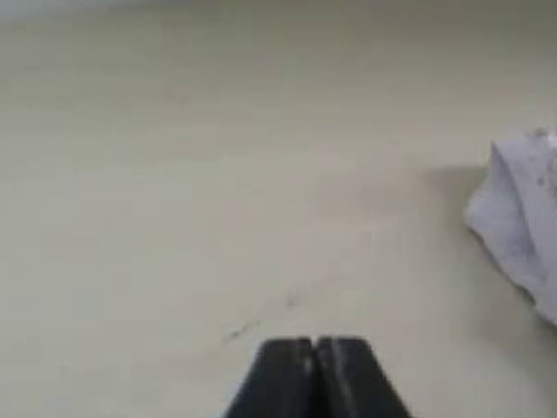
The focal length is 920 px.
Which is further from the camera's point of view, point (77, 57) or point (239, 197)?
point (77, 57)

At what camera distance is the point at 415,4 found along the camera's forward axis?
2.023 ft

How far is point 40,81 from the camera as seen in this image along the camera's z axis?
0.594 meters

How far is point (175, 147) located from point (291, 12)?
17.4 centimetres

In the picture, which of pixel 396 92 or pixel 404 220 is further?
pixel 396 92

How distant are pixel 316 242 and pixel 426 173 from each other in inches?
2.91

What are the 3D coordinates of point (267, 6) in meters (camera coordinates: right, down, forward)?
(-0.008, -0.143, 0.643)

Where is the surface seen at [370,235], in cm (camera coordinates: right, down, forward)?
(4.3, 1.2, 42.6)

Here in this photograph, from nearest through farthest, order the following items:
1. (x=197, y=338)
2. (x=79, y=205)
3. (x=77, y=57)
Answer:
(x=197, y=338) → (x=79, y=205) → (x=77, y=57)

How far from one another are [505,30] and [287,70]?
0.457 ft

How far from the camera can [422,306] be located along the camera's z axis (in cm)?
38.3

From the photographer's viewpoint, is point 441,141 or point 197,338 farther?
point 441,141

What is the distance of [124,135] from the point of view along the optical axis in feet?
1.722

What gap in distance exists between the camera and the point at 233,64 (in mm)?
579

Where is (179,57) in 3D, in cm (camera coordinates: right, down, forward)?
(-6.4, -9.9, 59.6)

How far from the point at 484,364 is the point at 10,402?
18.5 centimetres

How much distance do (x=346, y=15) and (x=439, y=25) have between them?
67 mm

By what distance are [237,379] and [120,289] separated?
81 millimetres

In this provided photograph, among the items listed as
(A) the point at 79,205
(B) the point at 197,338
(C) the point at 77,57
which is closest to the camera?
(B) the point at 197,338

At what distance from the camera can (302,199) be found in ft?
1.489

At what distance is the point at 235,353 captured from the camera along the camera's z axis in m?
0.376

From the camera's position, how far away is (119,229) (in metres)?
0.454

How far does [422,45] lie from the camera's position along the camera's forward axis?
22.38 inches
